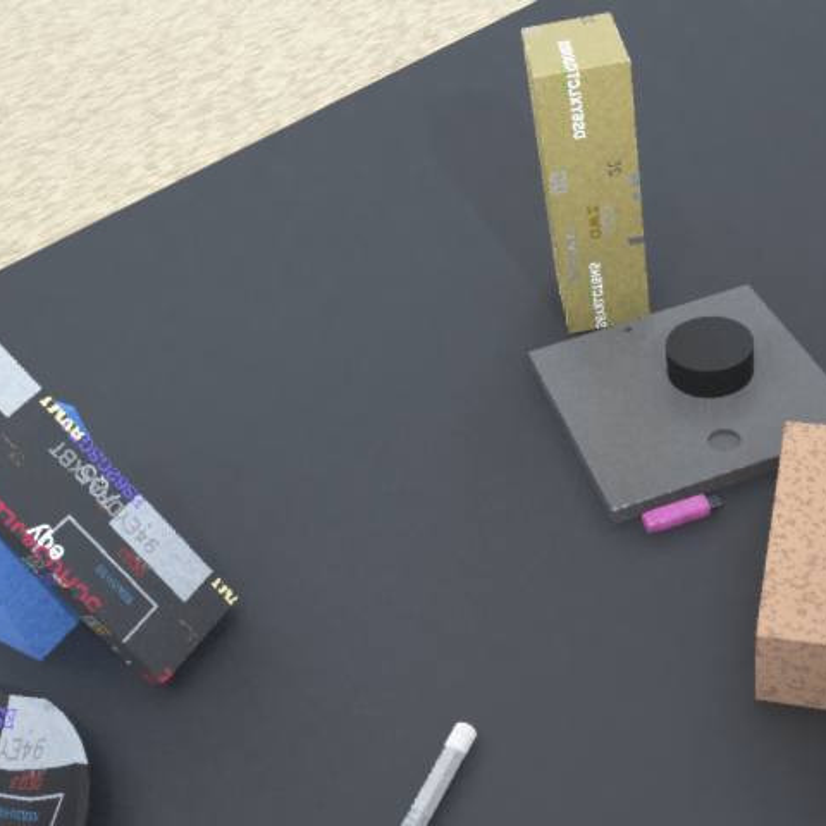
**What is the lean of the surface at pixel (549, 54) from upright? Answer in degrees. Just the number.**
90

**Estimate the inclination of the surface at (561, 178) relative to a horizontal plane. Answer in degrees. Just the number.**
90

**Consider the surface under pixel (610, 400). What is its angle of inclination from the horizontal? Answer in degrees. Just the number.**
0

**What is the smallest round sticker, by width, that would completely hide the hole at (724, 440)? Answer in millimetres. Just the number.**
17

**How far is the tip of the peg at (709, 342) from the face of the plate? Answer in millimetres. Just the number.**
19

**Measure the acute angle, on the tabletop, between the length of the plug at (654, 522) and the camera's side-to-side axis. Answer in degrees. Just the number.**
12

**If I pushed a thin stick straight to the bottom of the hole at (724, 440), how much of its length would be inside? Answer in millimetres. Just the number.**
4

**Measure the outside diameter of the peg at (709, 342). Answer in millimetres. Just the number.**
46

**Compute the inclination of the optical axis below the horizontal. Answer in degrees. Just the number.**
40

